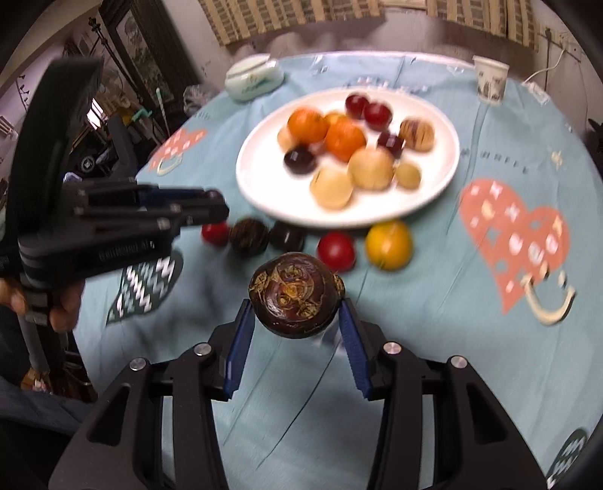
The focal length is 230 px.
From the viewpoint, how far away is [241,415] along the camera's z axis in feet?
0.476

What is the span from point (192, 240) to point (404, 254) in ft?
0.742

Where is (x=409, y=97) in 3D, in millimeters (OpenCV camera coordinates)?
(148, -199, 237)

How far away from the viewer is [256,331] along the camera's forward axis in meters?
0.181

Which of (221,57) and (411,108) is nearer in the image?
(411,108)

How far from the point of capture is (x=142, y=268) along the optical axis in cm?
26.1

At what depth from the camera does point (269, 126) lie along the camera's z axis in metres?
0.293

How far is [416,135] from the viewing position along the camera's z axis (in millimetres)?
197

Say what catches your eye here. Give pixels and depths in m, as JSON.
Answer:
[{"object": "desk", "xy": [433, 302], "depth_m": 0.152}]

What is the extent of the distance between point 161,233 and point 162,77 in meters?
1.687

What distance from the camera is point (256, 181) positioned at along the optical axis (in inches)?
9.76

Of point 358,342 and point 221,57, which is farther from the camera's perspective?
point 221,57

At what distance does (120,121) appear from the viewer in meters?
1.288

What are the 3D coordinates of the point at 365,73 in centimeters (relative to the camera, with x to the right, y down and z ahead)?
(13.8, -36.0, 37.1)

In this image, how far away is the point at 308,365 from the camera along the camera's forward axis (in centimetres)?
15.7

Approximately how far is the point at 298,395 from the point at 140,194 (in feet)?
0.619

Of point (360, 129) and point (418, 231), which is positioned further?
point (360, 129)

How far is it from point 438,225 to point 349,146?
0.377ft
